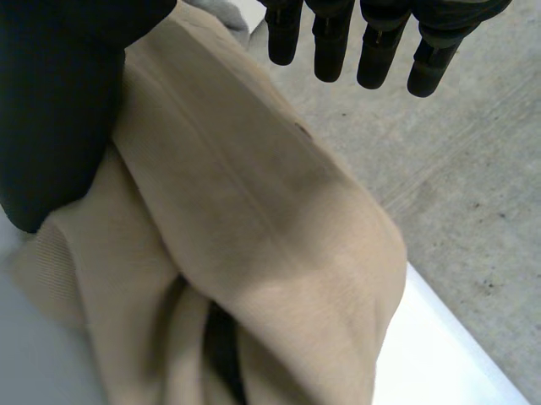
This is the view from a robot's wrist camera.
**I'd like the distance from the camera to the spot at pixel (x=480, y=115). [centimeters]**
58.3 cm

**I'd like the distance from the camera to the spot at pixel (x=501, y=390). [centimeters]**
41.4 cm

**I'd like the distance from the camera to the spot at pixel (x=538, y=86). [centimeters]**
54.5 cm

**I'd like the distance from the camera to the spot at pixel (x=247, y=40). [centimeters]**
62.6 cm

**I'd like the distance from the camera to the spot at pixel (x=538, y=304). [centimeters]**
51.0 cm

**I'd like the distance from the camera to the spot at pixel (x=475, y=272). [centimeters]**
55.9 cm

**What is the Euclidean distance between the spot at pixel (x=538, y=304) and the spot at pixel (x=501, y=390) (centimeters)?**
17.6 cm

